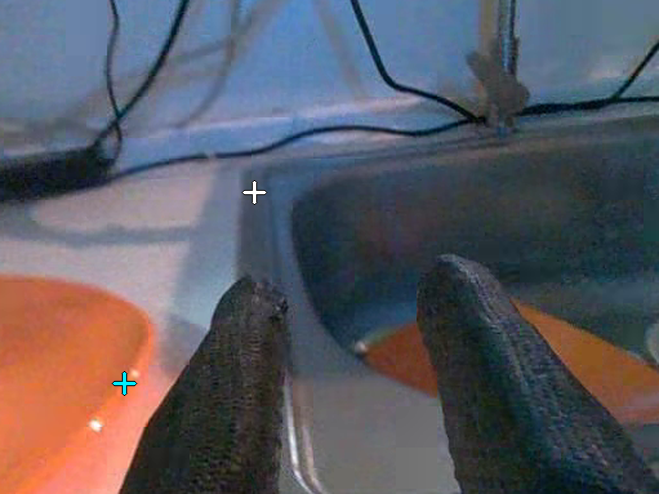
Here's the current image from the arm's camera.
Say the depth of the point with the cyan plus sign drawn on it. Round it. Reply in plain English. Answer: Maybe 19 cm.
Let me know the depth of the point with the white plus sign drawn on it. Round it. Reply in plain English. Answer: Close to 42 cm.
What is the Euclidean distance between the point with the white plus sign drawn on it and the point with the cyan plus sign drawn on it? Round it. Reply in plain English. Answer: Estimated: 25 cm.
